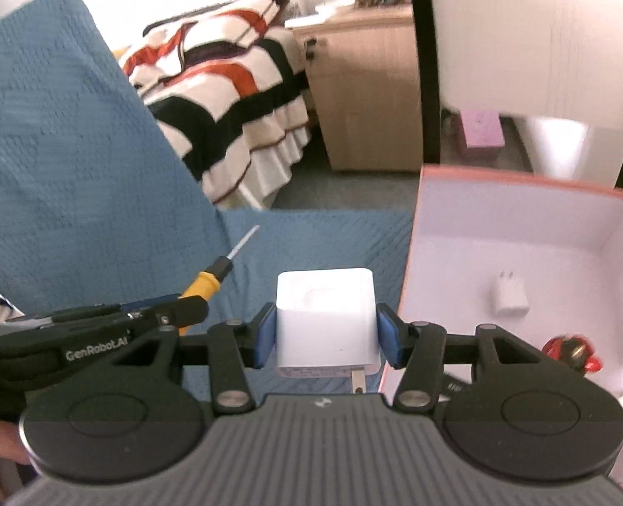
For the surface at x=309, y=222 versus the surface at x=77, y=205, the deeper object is the surface at x=309, y=222.
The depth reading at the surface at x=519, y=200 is 31.7 centimeters.
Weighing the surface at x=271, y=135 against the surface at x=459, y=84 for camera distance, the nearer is the surface at x=459, y=84.
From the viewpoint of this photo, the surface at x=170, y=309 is 17.5 centimeters away.
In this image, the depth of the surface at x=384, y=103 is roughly 85.4 centimeters.
